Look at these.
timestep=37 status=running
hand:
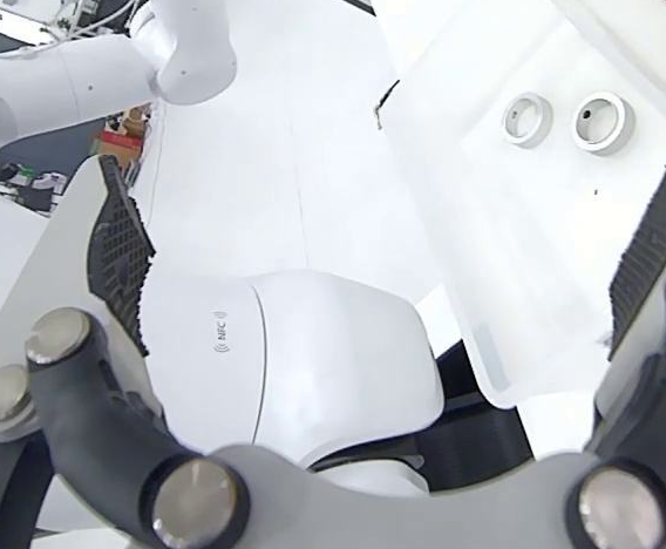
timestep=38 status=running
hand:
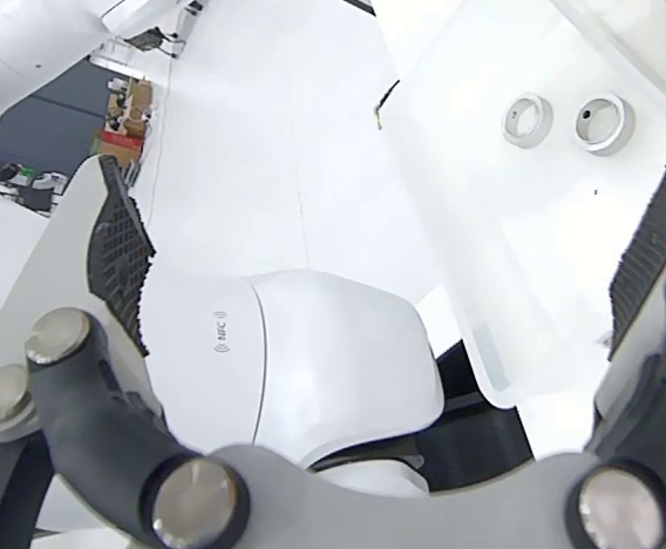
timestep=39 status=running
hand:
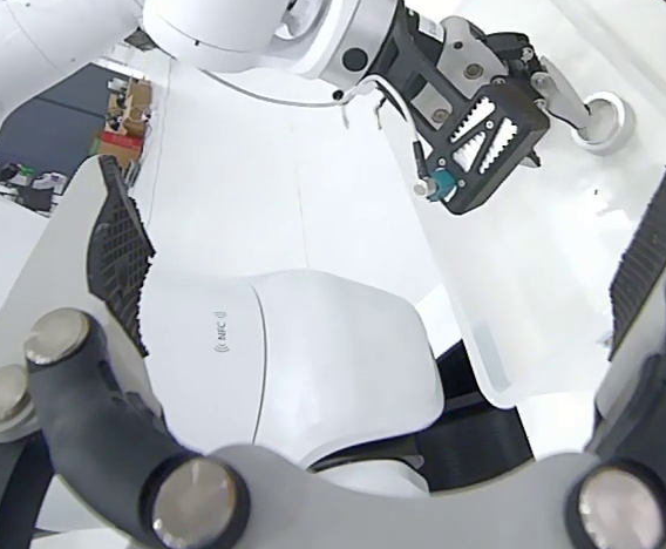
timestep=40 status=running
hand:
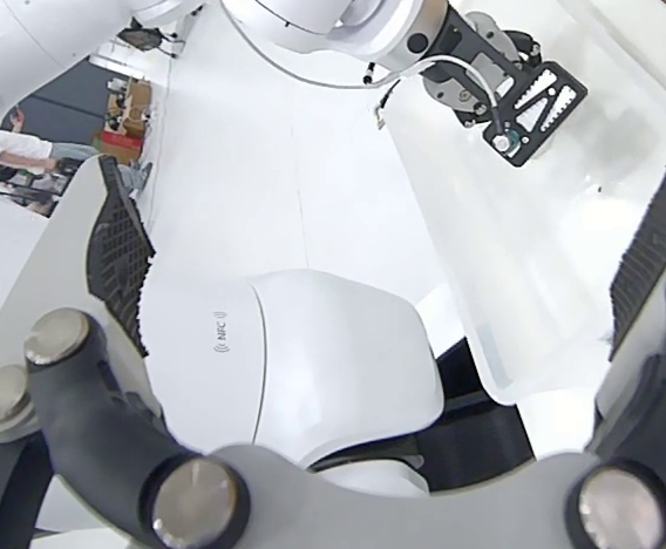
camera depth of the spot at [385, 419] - 55.2 centimeters.
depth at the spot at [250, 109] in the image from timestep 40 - 333.6 centimeters.
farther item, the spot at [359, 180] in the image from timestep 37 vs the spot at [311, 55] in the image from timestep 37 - The spot at [311, 55] in the image from timestep 37.
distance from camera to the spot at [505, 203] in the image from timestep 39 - 50.4 centimeters.
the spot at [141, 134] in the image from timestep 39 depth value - 432.2 centimeters.
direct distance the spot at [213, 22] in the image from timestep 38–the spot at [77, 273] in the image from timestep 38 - 482.7 centimeters.
